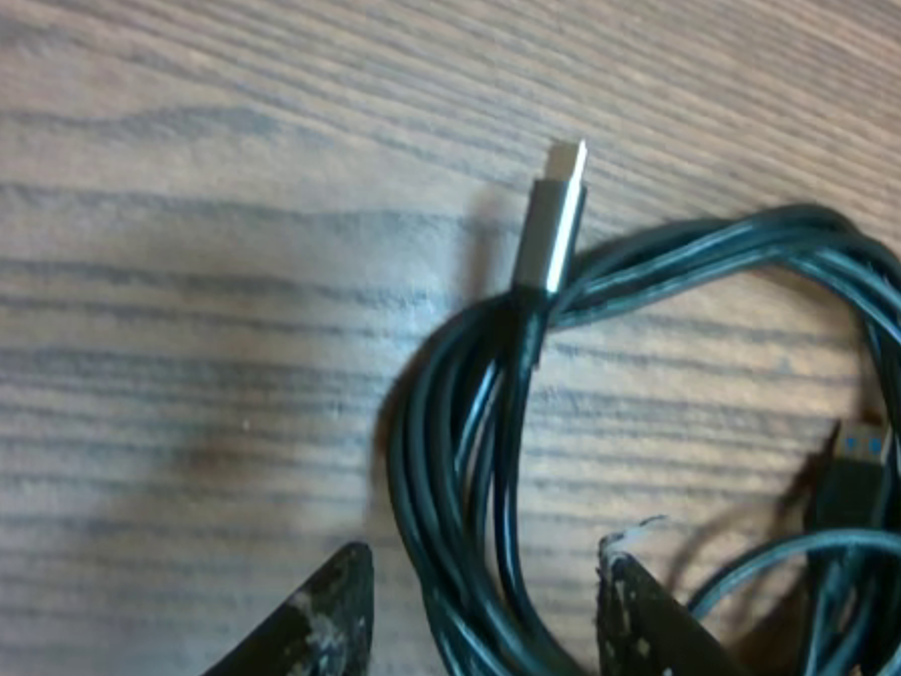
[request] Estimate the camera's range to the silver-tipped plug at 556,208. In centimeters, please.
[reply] 12.3
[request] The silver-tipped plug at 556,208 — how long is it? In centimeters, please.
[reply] 2.9
